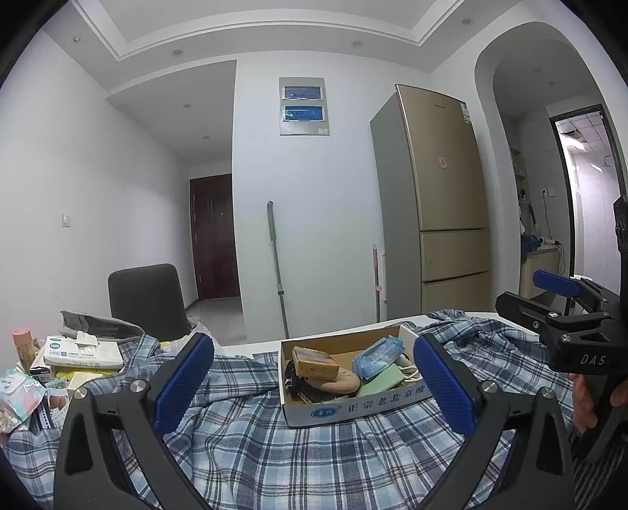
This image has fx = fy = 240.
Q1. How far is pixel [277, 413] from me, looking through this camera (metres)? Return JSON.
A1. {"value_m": 0.28}

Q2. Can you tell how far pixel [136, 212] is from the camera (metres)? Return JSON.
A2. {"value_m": 2.06}

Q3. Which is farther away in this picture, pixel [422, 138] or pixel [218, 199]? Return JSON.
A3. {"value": "pixel [218, 199]"}

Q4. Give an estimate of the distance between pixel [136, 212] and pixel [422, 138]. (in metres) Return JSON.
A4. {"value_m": 2.68}

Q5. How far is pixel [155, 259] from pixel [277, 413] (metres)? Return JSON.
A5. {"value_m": 2.92}

